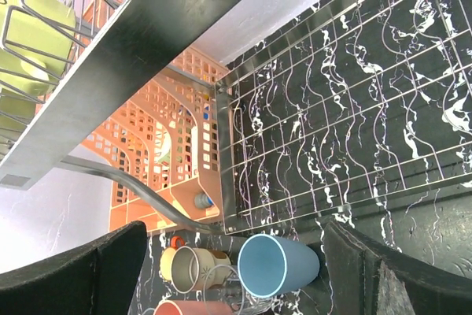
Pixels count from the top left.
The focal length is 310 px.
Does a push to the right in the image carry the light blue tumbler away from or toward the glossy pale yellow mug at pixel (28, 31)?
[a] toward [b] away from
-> [b] away from
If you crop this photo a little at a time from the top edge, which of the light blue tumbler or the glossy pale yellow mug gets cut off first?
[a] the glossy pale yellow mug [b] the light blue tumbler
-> [a] the glossy pale yellow mug
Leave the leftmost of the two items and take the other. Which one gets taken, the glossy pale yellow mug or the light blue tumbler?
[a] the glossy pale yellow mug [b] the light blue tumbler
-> [b] the light blue tumbler
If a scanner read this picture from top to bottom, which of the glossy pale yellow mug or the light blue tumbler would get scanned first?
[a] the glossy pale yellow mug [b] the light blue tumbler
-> [a] the glossy pale yellow mug
